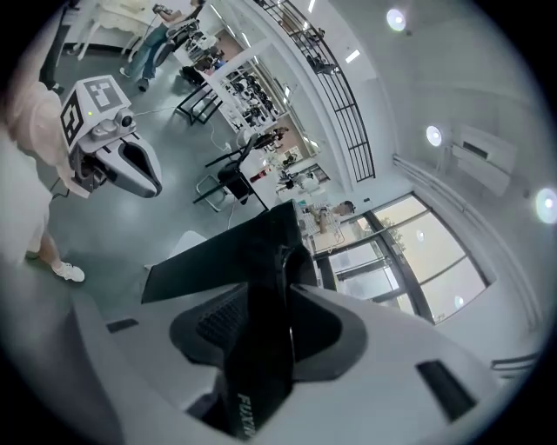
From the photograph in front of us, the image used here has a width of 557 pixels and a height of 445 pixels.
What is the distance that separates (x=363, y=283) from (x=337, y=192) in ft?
10.480

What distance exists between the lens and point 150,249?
0.844m

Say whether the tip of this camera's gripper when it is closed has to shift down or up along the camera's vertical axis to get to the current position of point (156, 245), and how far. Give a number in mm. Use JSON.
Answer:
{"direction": "down", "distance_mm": 166}

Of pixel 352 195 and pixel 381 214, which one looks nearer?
pixel 381 214

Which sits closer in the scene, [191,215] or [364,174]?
[191,215]

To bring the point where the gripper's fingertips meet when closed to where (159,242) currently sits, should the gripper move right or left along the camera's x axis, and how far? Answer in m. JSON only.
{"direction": "left", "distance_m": 0.960}

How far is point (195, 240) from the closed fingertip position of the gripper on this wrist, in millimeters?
555

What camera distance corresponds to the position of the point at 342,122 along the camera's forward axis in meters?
3.022

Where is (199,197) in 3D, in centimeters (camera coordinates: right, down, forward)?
(-82.7, -25.6, 140.8)

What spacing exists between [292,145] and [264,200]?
244.13 inches

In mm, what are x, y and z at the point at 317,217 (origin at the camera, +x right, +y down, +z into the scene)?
(725, -33, 2012)

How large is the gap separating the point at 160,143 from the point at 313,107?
12.105 ft

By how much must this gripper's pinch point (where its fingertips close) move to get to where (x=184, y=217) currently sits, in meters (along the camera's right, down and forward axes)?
(-0.917, -0.075, 1.146)

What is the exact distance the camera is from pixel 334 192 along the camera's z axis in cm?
455.3

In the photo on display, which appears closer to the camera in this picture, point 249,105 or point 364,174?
point 249,105

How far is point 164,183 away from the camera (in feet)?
3.713

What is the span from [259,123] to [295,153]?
12.686 feet

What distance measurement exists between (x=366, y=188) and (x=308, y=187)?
2043mm

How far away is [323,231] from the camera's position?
2.002m

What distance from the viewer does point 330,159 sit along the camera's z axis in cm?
417.5

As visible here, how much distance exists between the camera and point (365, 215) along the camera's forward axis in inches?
138.42

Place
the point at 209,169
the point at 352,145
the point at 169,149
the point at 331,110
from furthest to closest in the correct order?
the point at 352,145
the point at 331,110
the point at 209,169
the point at 169,149

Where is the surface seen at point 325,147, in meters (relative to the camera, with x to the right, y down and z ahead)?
(1.818, -2.418, 3.875)

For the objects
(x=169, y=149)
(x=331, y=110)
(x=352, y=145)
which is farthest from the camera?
(x=352, y=145)

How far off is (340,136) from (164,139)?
4.033m

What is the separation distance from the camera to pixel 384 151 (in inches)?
129.93

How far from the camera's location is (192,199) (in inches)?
56.20
